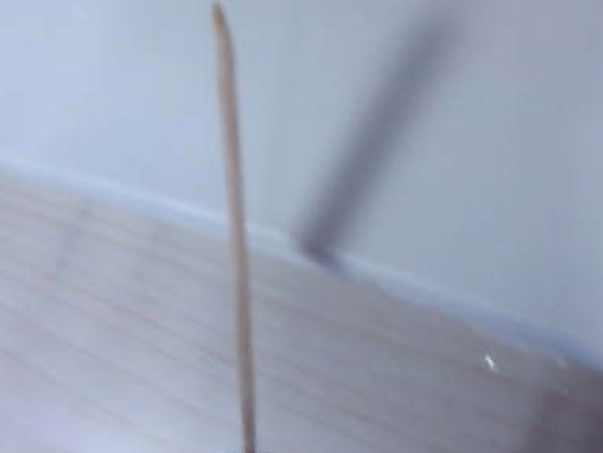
> Say which is nearer to the lens: the spot at (32, 447) or the spot at (7, 58).
A. the spot at (32, 447)
B. the spot at (7, 58)
B
> In this image, which is closer: the spot at (549, 396) or the spot at (383, 60)?
A. the spot at (383, 60)
B. the spot at (549, 396)
A
> I want the one farther from the camera, the spot at (112, 151) or the spot at (383, 306).
A. the spot at (112, 151)
B. the spot at (383, 306)
B
> How far into the scene is the spot at (261, 124), counting from the camera?
A. 11.1 cm
B. 23.3 cm
C. 48.8 cm
A
> Please determine how far apart the spot at (383, 60) and the spot at (7, 58) are.
A. 4.7 cm
B. 7.8 cm
B
